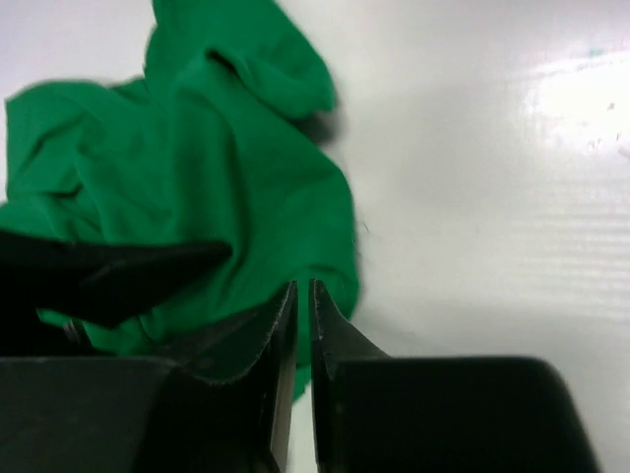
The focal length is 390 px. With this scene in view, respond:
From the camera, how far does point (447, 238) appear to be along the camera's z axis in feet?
0.576

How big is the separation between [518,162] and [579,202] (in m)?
0.028

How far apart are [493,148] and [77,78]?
34.2 centimetres

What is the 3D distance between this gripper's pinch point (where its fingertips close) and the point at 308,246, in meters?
0.057

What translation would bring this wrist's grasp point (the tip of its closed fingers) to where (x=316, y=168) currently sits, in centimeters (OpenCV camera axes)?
(0.5, -5.5, 4.8)

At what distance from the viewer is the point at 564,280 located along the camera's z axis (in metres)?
0.153

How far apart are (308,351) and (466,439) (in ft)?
0.183

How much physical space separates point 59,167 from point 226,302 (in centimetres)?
21.0

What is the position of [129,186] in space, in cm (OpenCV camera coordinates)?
(-13.7, -3.8, 28.3)

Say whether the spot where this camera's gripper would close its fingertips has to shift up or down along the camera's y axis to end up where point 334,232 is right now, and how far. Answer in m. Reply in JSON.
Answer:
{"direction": "up", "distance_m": 0.023}

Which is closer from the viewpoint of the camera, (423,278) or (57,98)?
(423,278)

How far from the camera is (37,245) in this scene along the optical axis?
0.153m

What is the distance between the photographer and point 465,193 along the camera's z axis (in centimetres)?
17.2

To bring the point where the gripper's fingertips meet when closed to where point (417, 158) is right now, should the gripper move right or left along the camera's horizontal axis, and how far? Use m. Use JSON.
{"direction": "right", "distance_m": 0.052}

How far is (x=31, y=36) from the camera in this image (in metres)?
0.372

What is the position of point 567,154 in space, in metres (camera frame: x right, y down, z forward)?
(0.099, -0.033, 0.151)

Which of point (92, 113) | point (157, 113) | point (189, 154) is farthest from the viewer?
point (92, 113)

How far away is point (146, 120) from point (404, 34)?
0.187 meters

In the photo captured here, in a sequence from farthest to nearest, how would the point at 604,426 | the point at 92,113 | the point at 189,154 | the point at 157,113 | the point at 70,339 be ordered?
the point at 92,113 > the point at 157,113 > the point at 189,154 > the point at 70,339 > the point at 604,426

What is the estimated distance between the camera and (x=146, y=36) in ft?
0.928

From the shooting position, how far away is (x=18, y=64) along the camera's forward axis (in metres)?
0.387

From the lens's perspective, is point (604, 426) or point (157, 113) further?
point (157, 113)

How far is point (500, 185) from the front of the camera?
164 mm

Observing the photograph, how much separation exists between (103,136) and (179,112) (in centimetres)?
14.9

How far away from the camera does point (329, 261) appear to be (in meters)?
0.197

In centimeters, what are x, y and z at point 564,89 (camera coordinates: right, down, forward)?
(9.8, -5.9, 15.2)
